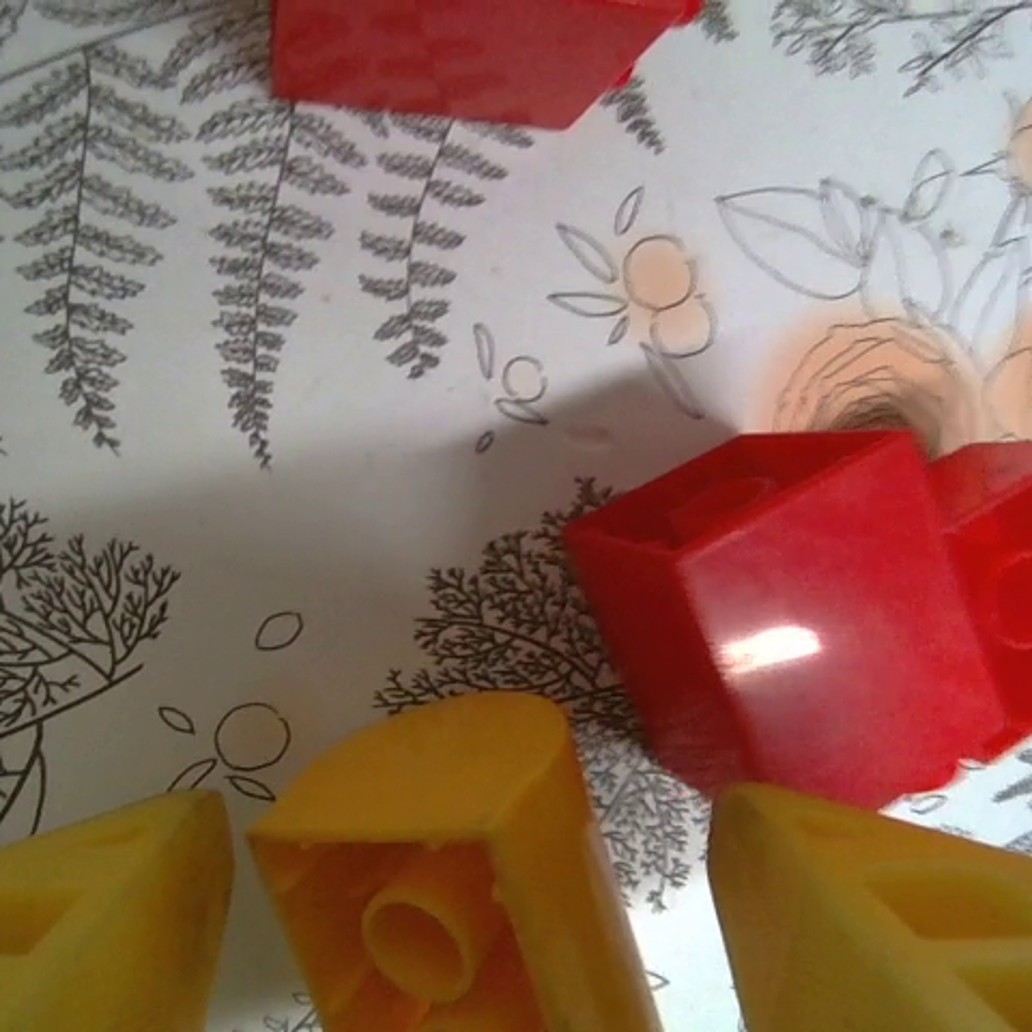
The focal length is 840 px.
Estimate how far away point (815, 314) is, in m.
0.121
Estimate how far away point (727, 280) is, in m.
0.117
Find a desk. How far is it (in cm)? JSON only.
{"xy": [20, 323], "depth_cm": 9.6}
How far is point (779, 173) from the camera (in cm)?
11.8
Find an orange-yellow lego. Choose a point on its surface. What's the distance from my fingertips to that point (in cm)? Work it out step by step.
Where the fingertips would meet: pixel (470, 823), depth ≈ 9.4 cm
Orange-yellow lego: pixel (428, 826), depth ≈ 7.6 cm
Ahead = object depth - fingertip depth = 7.6 - 9.4 = -1.8 cm
Right of the fingertips ≈ -0.4 cm
Down from the fingertips ≈ -0.6 cm
Straight-line distance = √(ahead² + right² + down²) = √((-1.8)² + (-0.4)² + (-0.6)²) = 1.9 cm
